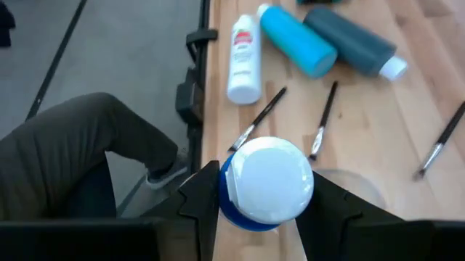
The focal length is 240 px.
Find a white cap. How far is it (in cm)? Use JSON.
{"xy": [394, 68], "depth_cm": 30.9}
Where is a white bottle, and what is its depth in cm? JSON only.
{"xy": [244, 83], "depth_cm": 32.4}
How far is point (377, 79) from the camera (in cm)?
34.3
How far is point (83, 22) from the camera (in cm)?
209.0
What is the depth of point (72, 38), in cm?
200.5
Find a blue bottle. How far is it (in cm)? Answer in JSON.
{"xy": [309, 51], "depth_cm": 33.6}
